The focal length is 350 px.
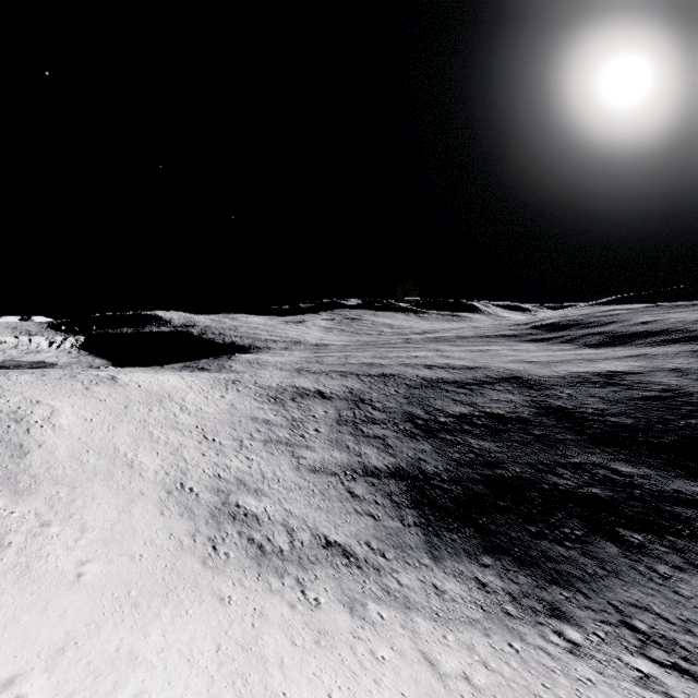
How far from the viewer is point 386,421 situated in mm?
57500

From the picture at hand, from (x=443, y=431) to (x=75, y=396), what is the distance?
50304 millimetres

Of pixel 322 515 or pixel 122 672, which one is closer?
pixel 122 672

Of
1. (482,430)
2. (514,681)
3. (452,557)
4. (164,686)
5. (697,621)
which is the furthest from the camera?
(482,430)

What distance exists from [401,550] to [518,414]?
35115 mm

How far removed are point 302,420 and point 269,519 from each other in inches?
966

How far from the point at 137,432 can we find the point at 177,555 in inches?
787

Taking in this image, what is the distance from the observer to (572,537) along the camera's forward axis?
103ft

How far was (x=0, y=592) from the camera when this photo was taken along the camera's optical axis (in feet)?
60.6

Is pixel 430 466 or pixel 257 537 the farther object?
pixel 430 466

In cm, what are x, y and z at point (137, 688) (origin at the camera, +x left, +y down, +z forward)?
(930, 1497, 1538)

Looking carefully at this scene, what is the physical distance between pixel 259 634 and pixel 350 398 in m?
48.5

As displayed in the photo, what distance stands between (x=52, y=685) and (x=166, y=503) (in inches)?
672

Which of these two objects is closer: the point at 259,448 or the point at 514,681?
the point at 514,681

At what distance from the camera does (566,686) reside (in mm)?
19234

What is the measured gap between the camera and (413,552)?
103ft

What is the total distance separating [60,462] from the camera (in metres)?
31.2

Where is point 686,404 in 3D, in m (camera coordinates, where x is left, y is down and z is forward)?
(-49.90, 8.14, 51.59)

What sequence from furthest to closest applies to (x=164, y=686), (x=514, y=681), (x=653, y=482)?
(x=653, y=482) > (x=514, y=681) > (x=164, y=686)

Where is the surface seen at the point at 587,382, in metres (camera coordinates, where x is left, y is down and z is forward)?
(-46.52, 6.49, 68.12)

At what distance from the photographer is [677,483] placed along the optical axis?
36250 mm

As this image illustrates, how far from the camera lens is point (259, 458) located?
4262 centimetres

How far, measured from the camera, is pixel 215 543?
28109mm
